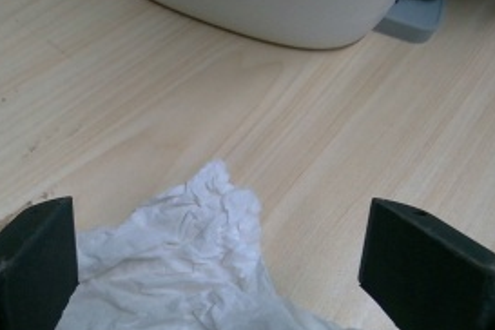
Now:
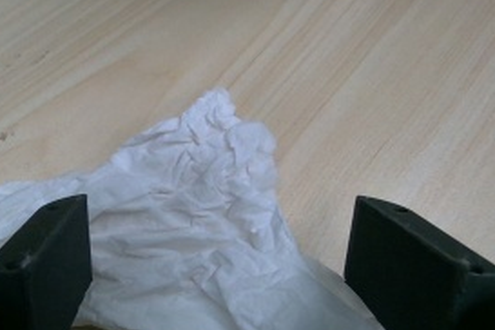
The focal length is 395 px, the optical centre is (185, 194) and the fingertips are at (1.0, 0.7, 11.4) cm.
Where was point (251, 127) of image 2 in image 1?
[241, 193]
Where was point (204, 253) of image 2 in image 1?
[203, 293]
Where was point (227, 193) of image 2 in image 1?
[221, 245]
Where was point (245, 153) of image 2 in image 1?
[236, 214]
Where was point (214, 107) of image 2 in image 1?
[213, 176]
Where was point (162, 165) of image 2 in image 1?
[171, 223]
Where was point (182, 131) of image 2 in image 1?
[187, 195]
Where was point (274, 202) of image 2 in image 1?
[258, 253]
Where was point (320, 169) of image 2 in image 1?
[297, 227]
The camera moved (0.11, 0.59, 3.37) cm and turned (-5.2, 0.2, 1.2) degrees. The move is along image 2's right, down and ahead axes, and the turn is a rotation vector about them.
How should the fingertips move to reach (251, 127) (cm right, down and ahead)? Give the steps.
Same point in image 1: (241, 193)
Lens distortion: small
Corrected for the turn = (241, 193) rotated by (5.2, -0.2, -1.2) degrees = (239, 156)
Disparity in y = 156 - 127 = 29 px
Pixels from centre = 156 - 194 = -38 px
Depth = (focal length * move down - pixels from centre * move ahead) / disparity = (395 * 0.59 - (-38) * 3.37) / 29 = (233.05 - (-128.06)) / 29 = 361.11 / 29 = 12.5 cm
Right of the camera = (x - centre x) * depth / focal length = (251 - 185) * 12.5 / 395 = 2.1 cm
Down from the camera = (y - centre y) * depth / focal length = (127 - 194) * 12.5 / 395 = -2.1 cm
From the fingertips = (right, down, depth) - fingertips = (2.1, -2.1, 12.5) - (1.0, 0.7, 11.4) = (1.1, -2.8, 1.1) cm
Is that point where the fingertips would close? no
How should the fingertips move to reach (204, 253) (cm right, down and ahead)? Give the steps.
Same point in image 1: (203, 293)
Lens distortion: small
Corrected for the turn = (203, 293) rotated by (5.2, -0.2, -1.2) degrees = (203, 255)
Disparity in y = 255 - 253 = 2 px, too small to triangulate
Depth ≈ 11.3 cm
Right of the camera = (x - centre x) * depth / focal length = (204 - 185) * 11.3 / 395 = 0.5 cm
Down from the camera = (y - centre y) * depth / focal length = (253 - 194) * 11.3 / 395 = 1.7 cm
From the fingertips = (right, down, depth) - fingertips = (0.5, 1.7, 11.3) - (1.0, 0.7, 11.4) = (-0.5, 1.0, -0.1) cm
Is that point where the fingertips would close? yes
